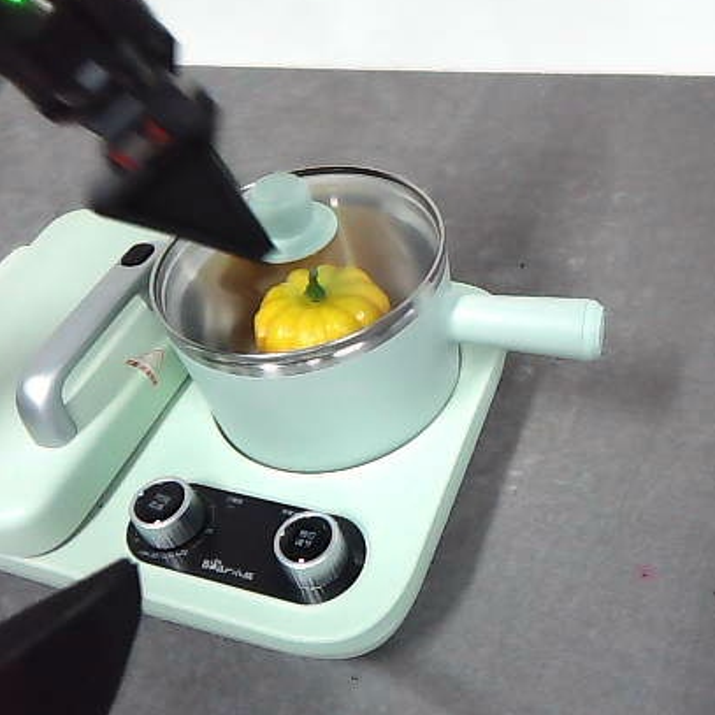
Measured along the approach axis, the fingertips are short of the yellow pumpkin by 335 mm.
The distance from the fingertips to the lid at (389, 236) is 344 mm.
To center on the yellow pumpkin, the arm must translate left.
